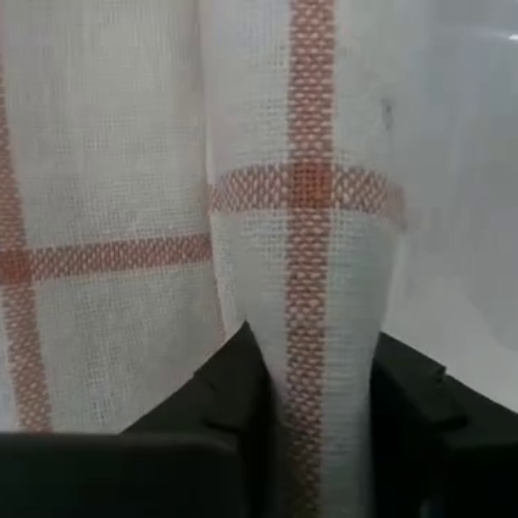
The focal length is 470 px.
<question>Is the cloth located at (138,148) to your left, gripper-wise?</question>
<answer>yes</answer>
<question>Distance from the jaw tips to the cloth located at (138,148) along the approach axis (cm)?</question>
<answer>about 1.5cm</answer>
